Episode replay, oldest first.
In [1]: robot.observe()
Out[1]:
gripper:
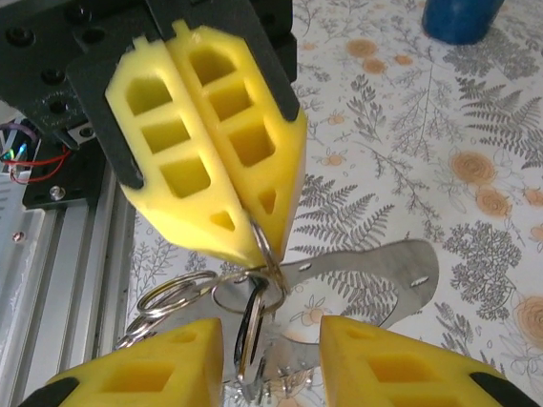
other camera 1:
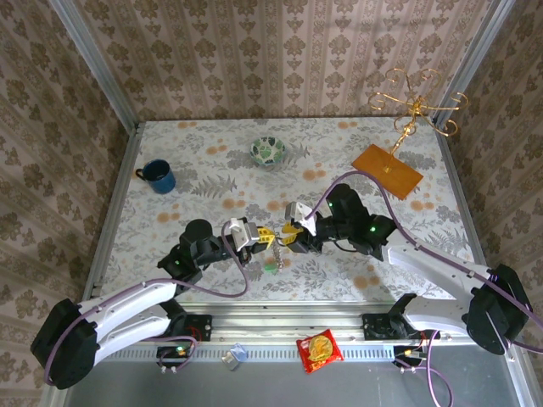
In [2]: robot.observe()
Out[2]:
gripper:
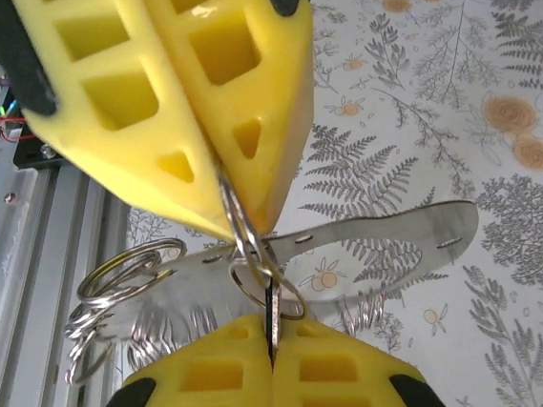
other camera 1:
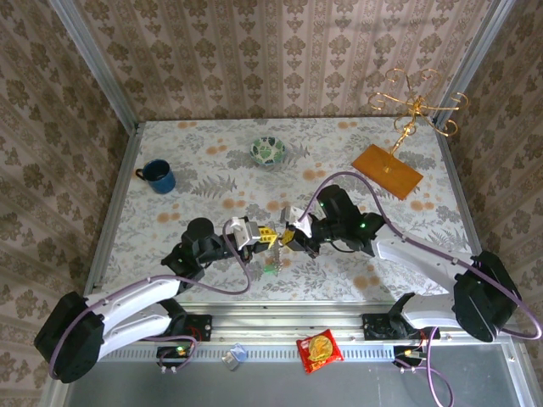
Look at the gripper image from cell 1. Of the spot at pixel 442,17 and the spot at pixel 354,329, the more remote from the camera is the spot at pixel 442,17.
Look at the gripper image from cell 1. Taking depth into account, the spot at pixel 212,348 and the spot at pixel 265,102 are 6.1cm apart.
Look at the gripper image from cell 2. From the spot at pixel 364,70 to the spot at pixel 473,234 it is 18.0cm.
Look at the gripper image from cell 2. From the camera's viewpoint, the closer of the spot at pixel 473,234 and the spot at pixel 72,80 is the spot at pixel 72,80.
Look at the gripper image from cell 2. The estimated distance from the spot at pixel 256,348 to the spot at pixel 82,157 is 4.8cm.
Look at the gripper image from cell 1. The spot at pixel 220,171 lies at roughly 9.3cm from the camera.
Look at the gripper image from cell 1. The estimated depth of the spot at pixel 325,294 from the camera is 29.2cm.
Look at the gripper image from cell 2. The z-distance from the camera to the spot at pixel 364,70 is 34.8cm.
